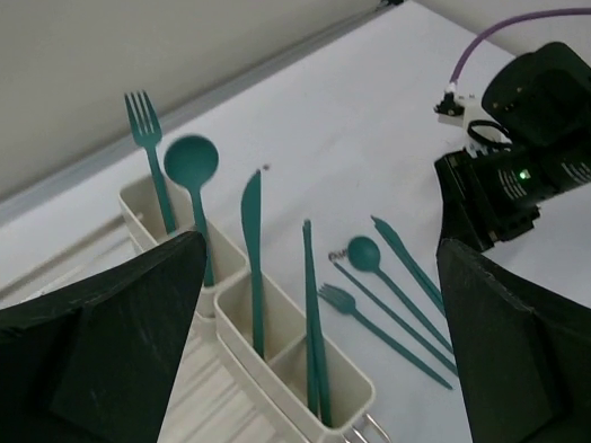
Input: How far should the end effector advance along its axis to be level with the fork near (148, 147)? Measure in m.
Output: 0.184 m
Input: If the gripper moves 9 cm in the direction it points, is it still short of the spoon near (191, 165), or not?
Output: Yes
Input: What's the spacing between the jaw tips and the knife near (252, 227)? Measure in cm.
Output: 18.0 cm
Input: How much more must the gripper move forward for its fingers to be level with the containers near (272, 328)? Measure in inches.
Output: 2.3 in
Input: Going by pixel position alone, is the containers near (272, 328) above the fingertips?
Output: No
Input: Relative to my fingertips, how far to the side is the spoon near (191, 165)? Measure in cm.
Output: Left 10.9 cm
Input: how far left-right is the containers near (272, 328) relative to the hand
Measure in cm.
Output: Left 4.6 cm
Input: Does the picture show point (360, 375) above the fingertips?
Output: No
